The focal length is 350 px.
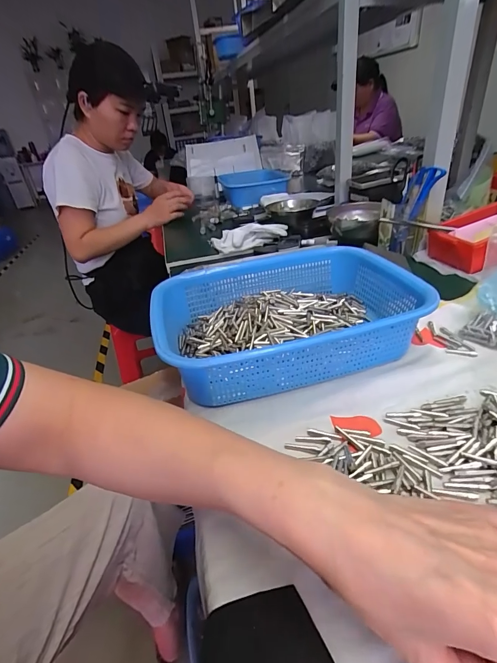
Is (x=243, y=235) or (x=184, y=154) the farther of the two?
(x=184, y=154)

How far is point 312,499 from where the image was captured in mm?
178

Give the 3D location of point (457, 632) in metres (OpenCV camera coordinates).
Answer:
(0.085, 0.123, 0.143)

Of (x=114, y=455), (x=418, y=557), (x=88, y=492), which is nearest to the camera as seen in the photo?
(x=418, y=557)

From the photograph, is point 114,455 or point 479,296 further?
point 479,296

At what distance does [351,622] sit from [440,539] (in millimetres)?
81

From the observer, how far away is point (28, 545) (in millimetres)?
471

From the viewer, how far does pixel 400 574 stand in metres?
0.154

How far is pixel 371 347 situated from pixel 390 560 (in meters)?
0.221

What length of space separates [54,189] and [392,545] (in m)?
0.962

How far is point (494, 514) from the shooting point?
7.07 inches

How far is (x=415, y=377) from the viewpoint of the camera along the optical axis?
0.354 meters

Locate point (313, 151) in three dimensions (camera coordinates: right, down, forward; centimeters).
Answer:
(28.4, -78.1, 152.2)

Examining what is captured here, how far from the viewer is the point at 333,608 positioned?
20.0 cm

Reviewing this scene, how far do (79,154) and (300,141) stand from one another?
1.035 metres

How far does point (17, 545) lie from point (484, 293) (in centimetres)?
66.0

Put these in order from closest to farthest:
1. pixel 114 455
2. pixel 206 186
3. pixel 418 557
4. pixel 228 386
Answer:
pixel 418 557 < pixel 114 455 < pixel 228 386 < pixel 206 186

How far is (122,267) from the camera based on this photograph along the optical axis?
110.7 cm

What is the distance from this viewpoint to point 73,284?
3.515ft

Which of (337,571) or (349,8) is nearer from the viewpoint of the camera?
(337,571)

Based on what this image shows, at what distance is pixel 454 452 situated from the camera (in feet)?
0.893

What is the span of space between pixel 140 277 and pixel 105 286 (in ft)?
0.355

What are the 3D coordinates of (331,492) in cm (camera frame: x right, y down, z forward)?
(4.3, 8.3, 18.0)
